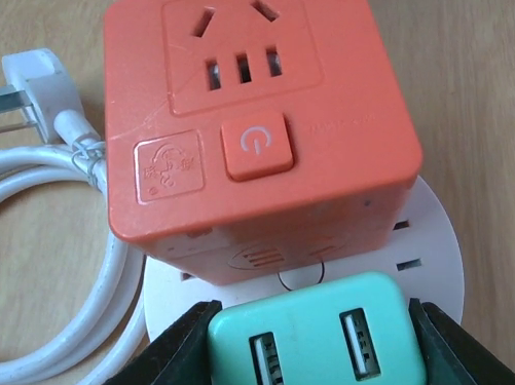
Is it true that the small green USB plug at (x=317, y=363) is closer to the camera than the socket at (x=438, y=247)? yes
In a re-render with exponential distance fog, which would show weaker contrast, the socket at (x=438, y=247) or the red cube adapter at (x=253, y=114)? the socket
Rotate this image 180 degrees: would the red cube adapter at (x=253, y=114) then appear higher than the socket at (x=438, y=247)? no
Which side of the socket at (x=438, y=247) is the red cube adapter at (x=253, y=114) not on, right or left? right
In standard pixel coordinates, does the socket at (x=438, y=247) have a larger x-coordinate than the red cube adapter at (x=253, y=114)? yes
